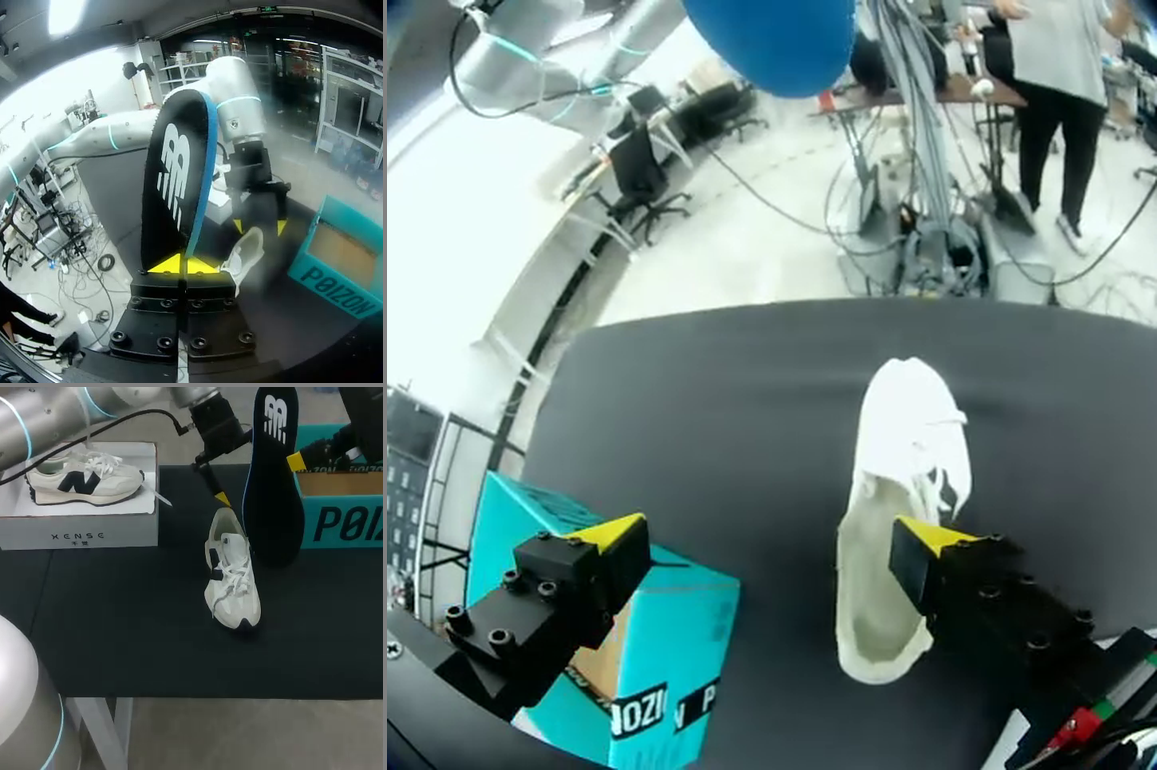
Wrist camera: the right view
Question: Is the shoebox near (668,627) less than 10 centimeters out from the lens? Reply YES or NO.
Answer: NO

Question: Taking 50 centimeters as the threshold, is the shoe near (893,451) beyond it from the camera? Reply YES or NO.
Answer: NO

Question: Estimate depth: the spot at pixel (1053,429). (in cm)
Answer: 25.5

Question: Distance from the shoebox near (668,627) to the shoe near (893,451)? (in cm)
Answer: 22.5

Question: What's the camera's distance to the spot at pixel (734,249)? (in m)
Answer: 1.972

